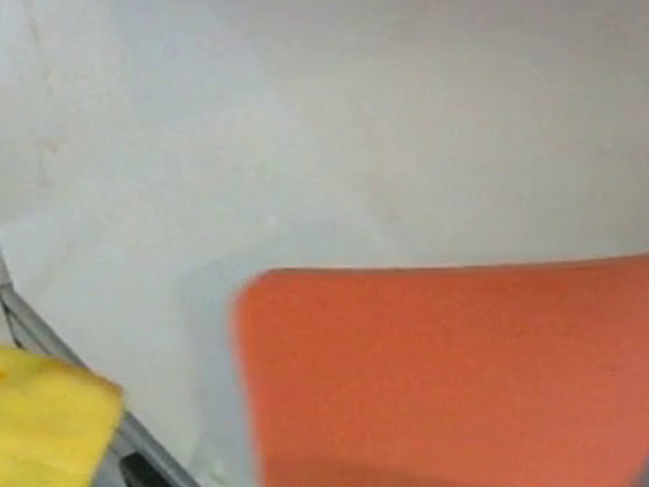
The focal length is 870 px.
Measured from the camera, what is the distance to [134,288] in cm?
36.2

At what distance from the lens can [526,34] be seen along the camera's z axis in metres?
0.13

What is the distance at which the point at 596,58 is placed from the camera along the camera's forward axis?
122 mm

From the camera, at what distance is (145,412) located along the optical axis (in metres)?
0.43

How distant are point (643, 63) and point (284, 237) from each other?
128 mm

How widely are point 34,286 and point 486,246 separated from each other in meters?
0.42

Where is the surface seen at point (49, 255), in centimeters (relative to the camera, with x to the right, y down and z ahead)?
(-13.8, 0.6, 46.5)

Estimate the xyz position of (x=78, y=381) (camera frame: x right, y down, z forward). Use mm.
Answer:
(-39, 23, 147)

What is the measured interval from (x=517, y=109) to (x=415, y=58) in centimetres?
2.6

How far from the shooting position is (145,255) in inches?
13.17

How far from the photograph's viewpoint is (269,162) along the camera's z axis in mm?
221

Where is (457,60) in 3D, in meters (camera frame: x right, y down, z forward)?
(0.023, -0.031, 0.148)

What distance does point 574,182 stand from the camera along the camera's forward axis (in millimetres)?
135

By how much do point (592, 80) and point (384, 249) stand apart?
0.08 m

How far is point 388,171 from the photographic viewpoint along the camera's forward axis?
0.18m

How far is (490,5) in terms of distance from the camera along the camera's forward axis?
0.448ft

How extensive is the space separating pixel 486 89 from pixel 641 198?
3.4cm

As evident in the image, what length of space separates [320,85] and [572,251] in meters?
0.07
